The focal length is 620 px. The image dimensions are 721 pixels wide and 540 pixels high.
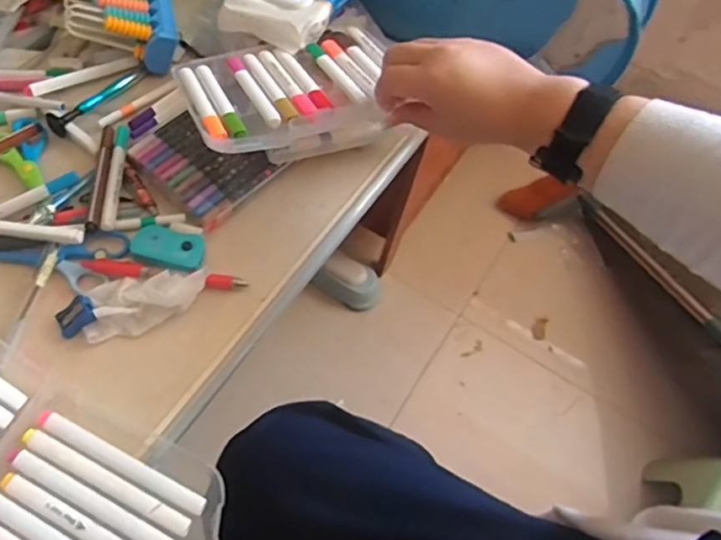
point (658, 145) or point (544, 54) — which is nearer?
point (658, 145)

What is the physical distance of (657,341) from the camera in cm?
114.6

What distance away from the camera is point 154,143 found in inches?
22.34

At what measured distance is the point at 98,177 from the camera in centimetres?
54.3

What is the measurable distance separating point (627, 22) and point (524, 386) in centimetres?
70.5

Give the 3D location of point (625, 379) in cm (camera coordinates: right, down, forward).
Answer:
(45.2, 18.8, 118.0)

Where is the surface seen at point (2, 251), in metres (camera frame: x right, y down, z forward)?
(-0.318, -0.016, 0.503)

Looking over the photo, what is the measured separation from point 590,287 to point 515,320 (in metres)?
0.186

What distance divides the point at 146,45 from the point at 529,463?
2.811ft

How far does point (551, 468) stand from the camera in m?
1.067

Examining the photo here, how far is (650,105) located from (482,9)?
0.268 meters

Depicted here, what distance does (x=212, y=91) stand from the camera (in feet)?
1.739

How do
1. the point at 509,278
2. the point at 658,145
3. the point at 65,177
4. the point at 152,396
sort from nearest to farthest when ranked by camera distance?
1. the point at 658,145
2. the point at 152,396
3. the point at 65,177
4. the point at 509,278

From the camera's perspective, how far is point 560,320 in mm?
1224

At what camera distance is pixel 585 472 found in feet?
3.535

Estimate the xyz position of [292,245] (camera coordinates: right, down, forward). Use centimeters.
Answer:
(-6.4, -2.3, 55.1)

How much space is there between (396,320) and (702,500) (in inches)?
20.24

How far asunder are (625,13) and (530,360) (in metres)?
0.712

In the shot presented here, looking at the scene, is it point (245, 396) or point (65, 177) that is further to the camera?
point (245, 396)

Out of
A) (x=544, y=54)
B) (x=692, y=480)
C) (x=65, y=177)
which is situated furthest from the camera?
(x=692, y=480)

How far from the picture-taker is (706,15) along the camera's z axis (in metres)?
1.352

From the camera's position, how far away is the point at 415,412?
3.525 ft

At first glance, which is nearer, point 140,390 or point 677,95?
point 140,390
